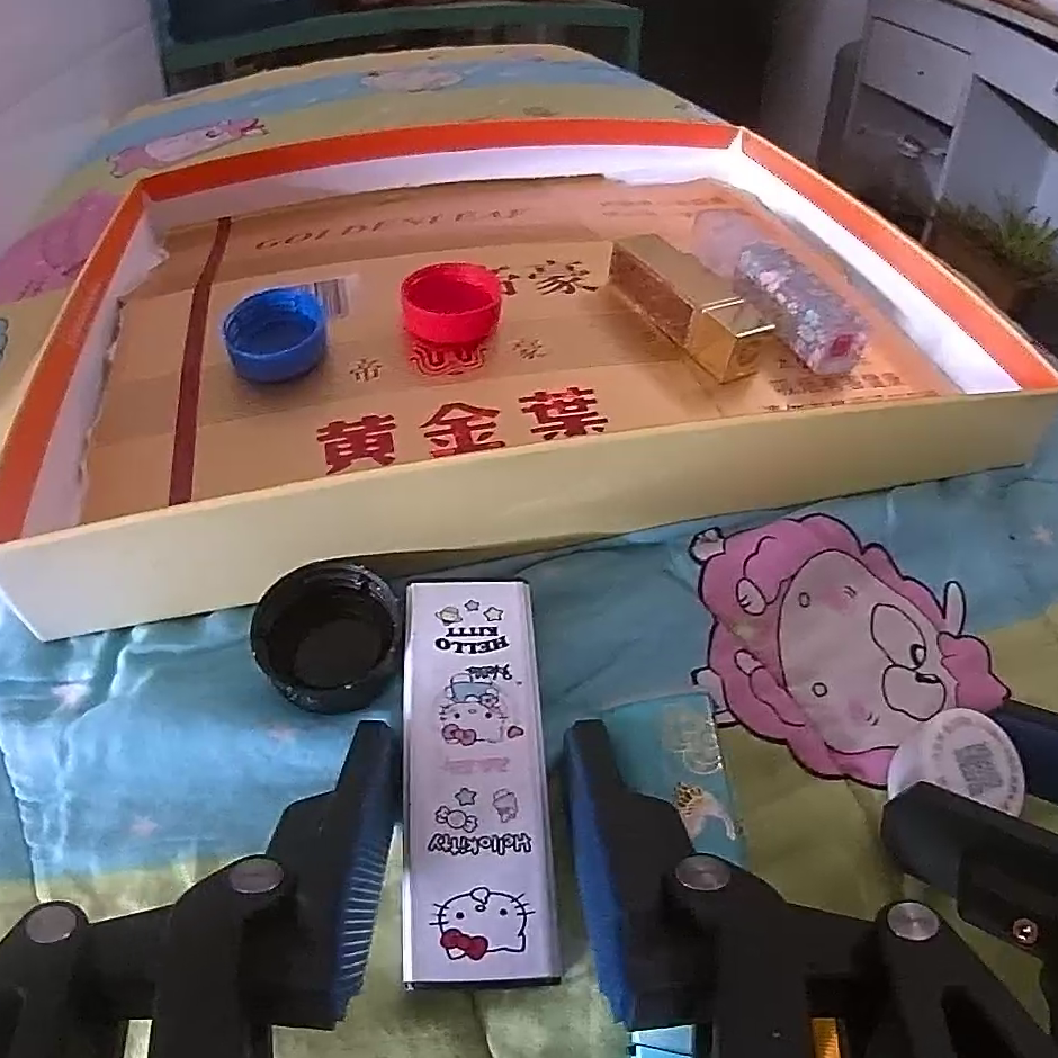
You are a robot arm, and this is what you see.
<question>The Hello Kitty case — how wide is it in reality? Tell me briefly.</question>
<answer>Roughly 0.9 in.</answer>
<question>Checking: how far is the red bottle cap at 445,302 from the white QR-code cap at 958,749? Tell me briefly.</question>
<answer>About 7.2 in apart.</answer>
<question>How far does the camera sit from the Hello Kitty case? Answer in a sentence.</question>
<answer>Its depth is about 4.4 in.</answer>
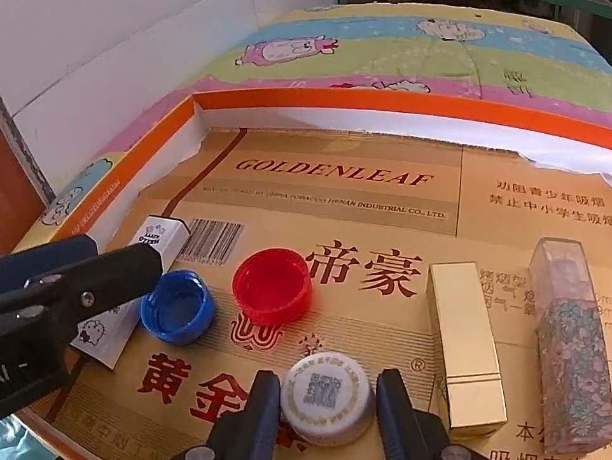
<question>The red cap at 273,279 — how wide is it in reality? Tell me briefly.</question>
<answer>Roughly 1.2 in.</answer>
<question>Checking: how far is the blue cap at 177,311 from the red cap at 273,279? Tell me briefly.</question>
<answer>About 1.7 in apart.</answer>
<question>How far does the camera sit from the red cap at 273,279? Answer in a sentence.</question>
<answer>Its depth is about 6.1 in.</answer>
